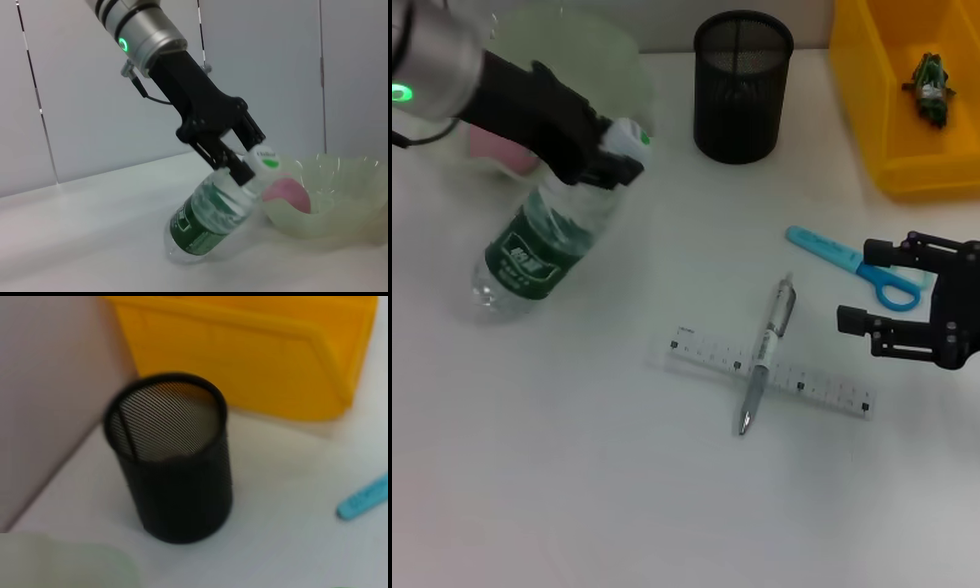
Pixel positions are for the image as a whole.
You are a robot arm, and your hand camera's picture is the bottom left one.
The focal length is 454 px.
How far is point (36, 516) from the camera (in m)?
0.377
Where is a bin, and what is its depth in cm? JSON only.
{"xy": [246, 328], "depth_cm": 35.8}
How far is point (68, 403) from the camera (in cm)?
40.0
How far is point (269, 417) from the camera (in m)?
0.439
